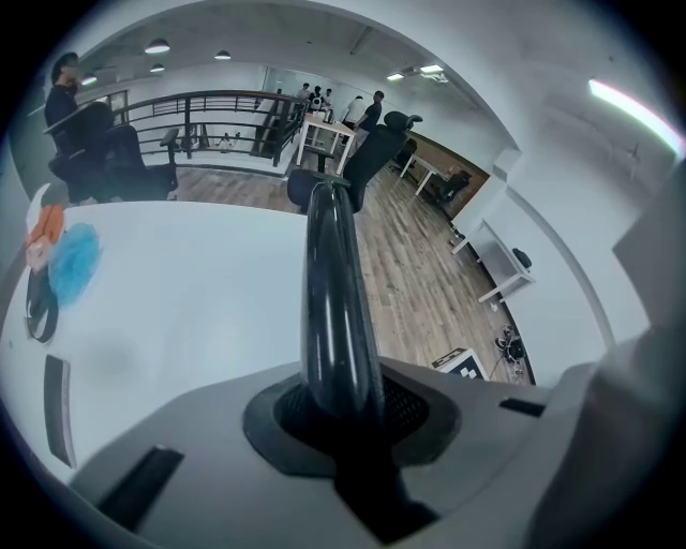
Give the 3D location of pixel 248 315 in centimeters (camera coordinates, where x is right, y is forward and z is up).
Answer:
(-15.0, 22.6, -5.8)

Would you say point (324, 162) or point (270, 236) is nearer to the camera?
point (270, 236)

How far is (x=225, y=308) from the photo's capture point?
219 mm

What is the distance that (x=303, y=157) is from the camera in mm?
2878

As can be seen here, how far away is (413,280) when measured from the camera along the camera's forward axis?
1690 mm

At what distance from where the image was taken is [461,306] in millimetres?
1780

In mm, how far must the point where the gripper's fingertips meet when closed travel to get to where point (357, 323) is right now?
47

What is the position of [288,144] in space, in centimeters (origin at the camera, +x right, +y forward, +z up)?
(-123.0, 283.2, 292.4)

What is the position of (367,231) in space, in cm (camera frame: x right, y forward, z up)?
(26.6, 192.6, 57.6)

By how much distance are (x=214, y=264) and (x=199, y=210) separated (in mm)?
180

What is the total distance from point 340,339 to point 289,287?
223 mm

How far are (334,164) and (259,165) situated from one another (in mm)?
1767

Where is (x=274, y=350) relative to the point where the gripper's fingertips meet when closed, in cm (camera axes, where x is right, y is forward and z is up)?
(-11.0, 10.3, -5.1)

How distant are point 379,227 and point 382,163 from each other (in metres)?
1.153

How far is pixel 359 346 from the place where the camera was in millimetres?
74

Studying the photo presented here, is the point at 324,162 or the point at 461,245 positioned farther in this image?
the point at 461,245

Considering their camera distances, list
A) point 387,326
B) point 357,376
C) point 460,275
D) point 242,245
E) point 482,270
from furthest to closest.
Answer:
point 482,270, point 460,275, point 387,326, point 242,245, point 357,376

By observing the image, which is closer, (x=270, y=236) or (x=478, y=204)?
(x=270, y=236)

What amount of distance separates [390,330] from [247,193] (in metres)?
2.103

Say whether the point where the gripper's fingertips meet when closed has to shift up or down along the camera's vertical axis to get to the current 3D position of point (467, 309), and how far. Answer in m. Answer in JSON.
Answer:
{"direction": "down", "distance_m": 0.353}

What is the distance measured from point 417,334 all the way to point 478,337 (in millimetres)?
1052

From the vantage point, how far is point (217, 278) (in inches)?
9.29

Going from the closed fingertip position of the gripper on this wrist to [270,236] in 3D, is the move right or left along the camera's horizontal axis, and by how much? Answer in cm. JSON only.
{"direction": "left", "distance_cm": 16.7}

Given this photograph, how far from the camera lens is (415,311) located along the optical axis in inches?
56.52

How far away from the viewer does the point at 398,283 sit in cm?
156.8

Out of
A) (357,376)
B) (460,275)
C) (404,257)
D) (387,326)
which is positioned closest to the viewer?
(357,376)

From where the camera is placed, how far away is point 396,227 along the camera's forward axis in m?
2.260
